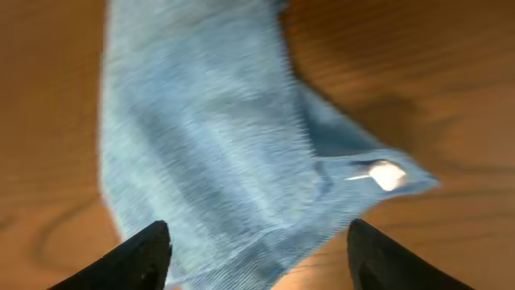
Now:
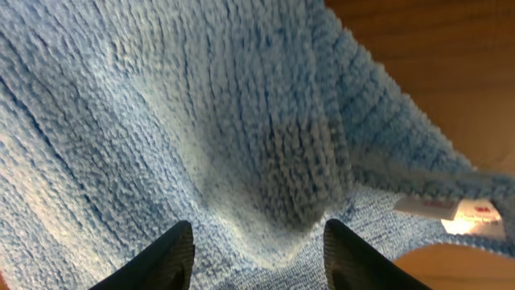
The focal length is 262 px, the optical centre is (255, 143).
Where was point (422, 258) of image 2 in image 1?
[380, 214]
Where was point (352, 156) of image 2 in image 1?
[324, 153]
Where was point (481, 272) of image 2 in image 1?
[418, 219]
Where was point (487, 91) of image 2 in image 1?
[386, 109]
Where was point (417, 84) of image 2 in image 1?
[349, 109]
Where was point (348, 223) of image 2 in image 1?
[328, 195]
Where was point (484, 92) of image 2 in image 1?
[385, 109]
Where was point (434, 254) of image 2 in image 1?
[386, 210]
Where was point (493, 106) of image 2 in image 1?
[392, 116]
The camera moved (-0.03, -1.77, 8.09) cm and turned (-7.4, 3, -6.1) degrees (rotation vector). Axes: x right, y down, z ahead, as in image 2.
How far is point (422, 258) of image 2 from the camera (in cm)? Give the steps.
Same point in image 1: (380, 214)
Lens distortion: small
Without the rotation = (380, 214) rotated by (7.4, -3, 6.1) degrees = (354, 189)
Disparity in y = 189 − 258 = -69 px
Pixels from centre = 189 − 143 = 46 px
Depth = (focal length × move down − pixels from centre × move ahead) ÷ disparity = (262 × (-1.77) − 46 × 8.09) ÷ (-69) = (-463.74 − 372.14) ÷ (-69) = -835.88 ÷ (-69) = 12.1 cm
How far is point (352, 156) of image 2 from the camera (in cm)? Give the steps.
Same point in image 1: (324, 153)
Lens distortion: small
Without the rotation = (324, 153) rotated by (7.4, -3, 6.1) degrees = (310, 126)
Disparity in x = 310 − 352 = -42 px
Pixels from centre = 310 − 255 = 55 px
Depth = (focal length × move right − pixels from centre × move ahead) ÷ disparity = (262 × (-0.03) − 55 × 8.09) ÷ (-42) = (-7.86 − 444.95) ÷ (-42) = -452.81 ÷ (-42) = 10.8 cm
